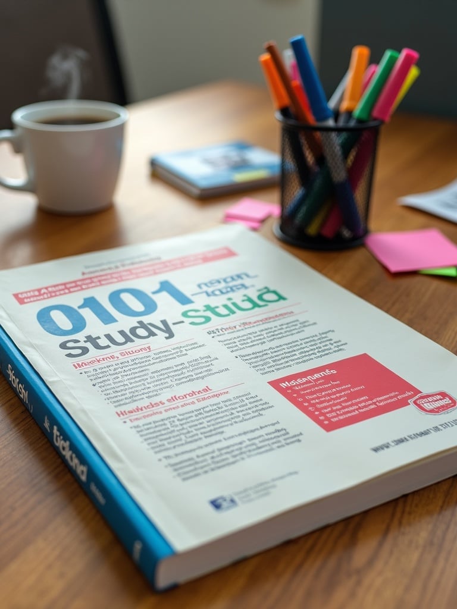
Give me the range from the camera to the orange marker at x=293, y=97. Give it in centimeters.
about 73.5 cm
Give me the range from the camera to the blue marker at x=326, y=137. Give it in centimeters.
about 72.4 cm
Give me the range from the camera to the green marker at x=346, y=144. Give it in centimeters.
about 73.9 cm
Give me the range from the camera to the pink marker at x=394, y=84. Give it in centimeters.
about 72.0 cm
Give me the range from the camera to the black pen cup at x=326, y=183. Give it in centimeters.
about 74.3 cm
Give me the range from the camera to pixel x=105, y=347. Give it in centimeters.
about 62.1 cm
